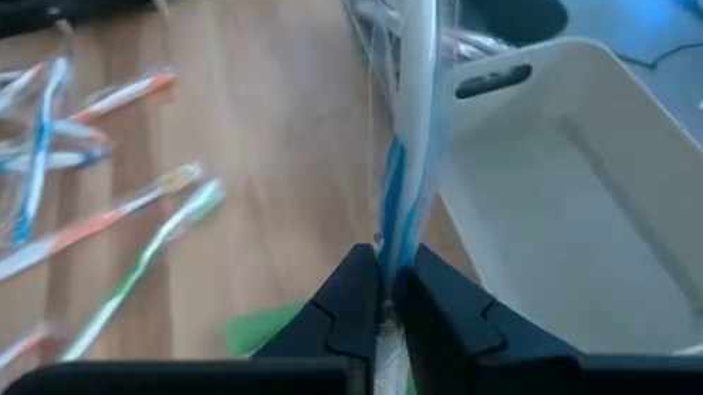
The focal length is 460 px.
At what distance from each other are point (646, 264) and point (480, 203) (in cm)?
10.9

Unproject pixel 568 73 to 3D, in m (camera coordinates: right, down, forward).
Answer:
(0.150, -0.086, 0.313)

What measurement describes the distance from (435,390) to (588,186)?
0.979ft

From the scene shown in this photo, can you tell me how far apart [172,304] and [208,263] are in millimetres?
35

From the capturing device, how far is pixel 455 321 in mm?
68

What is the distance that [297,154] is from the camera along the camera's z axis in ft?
1.216

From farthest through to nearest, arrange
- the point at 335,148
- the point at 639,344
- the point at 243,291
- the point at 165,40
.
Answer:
the point at 165,40 → the point at 335,148 → the point at 243,291 → the point at 639,344

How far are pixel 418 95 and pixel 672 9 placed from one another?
2.085m

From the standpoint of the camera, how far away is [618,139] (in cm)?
30.3

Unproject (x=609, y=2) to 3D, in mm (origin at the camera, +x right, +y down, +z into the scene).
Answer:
(995, -751, 1728)

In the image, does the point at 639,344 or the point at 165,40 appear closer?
the point at 639,344

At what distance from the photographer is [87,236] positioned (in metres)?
0.343

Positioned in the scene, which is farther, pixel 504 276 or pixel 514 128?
pixel 514 128

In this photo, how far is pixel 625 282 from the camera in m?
0.289

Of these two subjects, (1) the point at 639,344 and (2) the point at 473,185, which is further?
(2) the point at 473,185

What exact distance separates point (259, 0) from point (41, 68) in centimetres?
22.5

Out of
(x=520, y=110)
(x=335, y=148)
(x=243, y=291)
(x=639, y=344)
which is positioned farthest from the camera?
(x=335, y=148)

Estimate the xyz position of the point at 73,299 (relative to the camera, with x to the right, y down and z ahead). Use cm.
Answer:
(-19.3, 7.0, 31.7)

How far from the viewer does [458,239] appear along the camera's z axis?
267 mm

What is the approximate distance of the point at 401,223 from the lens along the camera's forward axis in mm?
94

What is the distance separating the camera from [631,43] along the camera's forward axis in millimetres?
1594

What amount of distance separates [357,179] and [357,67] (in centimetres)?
12.4

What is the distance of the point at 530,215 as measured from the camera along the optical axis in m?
0.322
